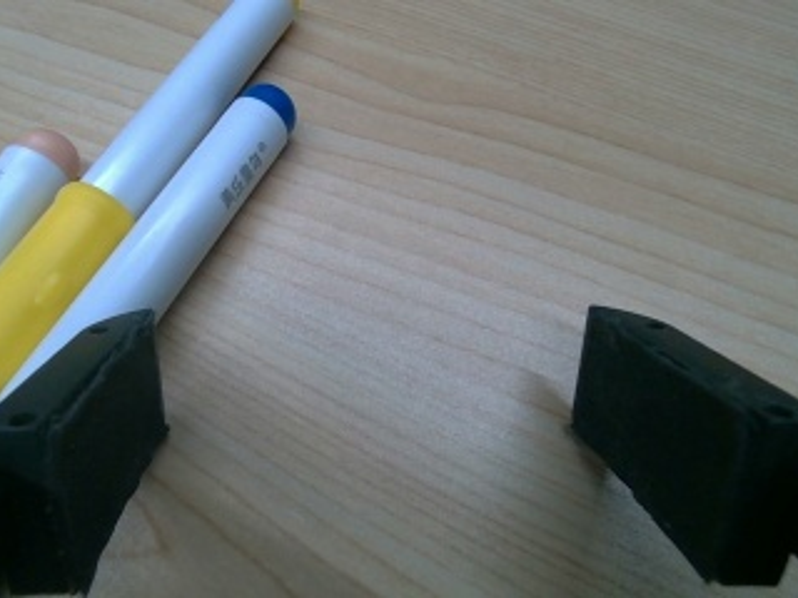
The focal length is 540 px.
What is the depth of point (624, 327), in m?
0.08
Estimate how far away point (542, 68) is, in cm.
15.1
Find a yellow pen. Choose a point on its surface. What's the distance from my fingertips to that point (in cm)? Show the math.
Where the fingertips would meet: pixel (365, 340), depth ≈ 11.2 cm
Yellow pen: pixel (13, 310), depth ≈ 9.7 cm
Forward = object depth - fingertip depth = 9.7 - 11.2 = -1.5 cm
Right of the fingertips ≈ -6.4 cm
Down from the fingertips ≈ -0.6 cm
Straight-line distance = √(forward² + right² + down²) = √((-1.5)² + (-6.4)² + (-0.6)²) = 6.6 cm
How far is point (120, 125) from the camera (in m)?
0.14
